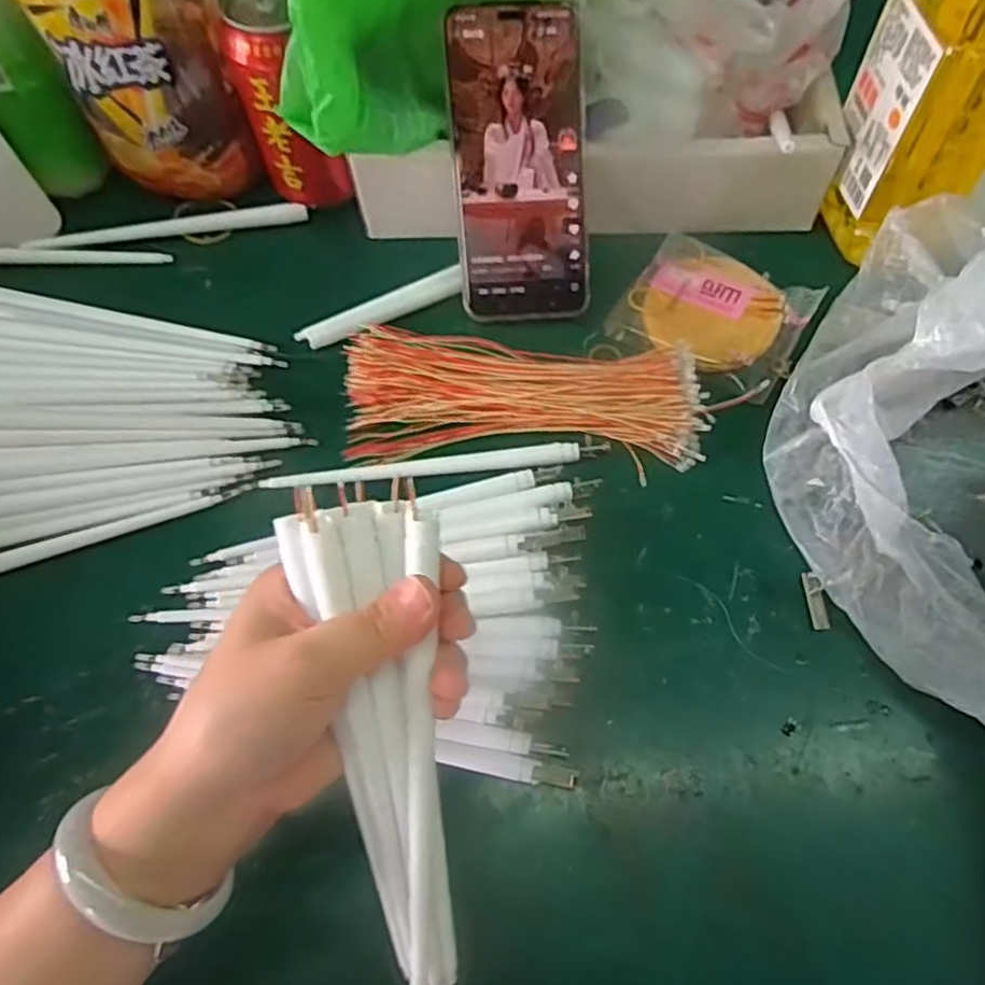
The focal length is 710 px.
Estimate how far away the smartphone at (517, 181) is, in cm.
41.6
